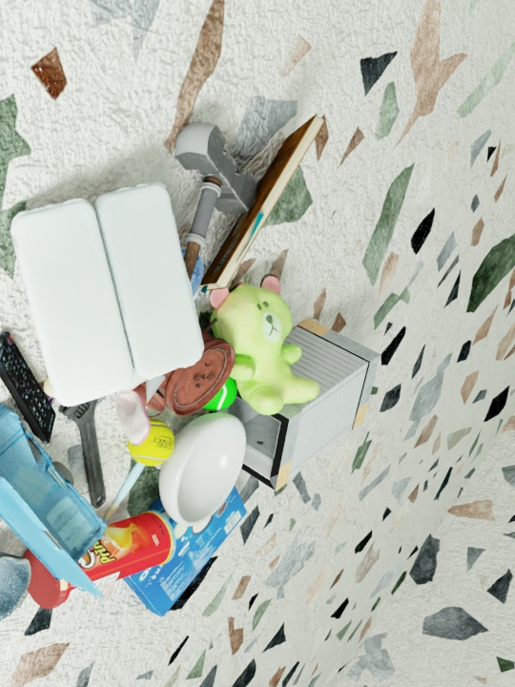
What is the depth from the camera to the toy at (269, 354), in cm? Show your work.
Edges: (223, 288), (273, 415)
Real span parallel to the image plane ≈ 19.5 cm
Span in pixels = √((273 - 223)² + (415 - 288)²) = 136 px
Focal length ≈ 880 px
Distance from the camera = focal length · real span / span in pixels = 880 · 19.5 / 136 = 126.2 cm
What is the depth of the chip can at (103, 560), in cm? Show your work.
Edges: (28, 586), (173, 538)
Real span parallel to the image plane ≈ 21.2 cm
Span in pixels = √((173 - 28)² + (586 - 538)²) = 153 px
Distance from the camera = focal length · real span / span in pixels = 880 · 21.2 / 153 = 121.9 cm
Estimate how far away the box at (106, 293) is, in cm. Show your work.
Edges: (77, 199), (123, 392)
Real span parallel to the image plane ≈ 20.9 cm
Span in pixels = √((123 - 77)² + (392 - 199)²) = 198 px
Distance from the camera = focal length · real span / span in pixels = 880 · 20.9 / 198 = 92.9 cm
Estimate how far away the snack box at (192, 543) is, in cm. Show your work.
Edges: (236, 487), (141, 602)
Real span parallel to the image plane ≈ 24.2 cm
Span in pixels = √((236 - 141)² + (602 - 487)²) = 149 px
Distance from the camera = focal length · real span / span in pixels = 880 · 24.2 / 149 = 142.9 cm
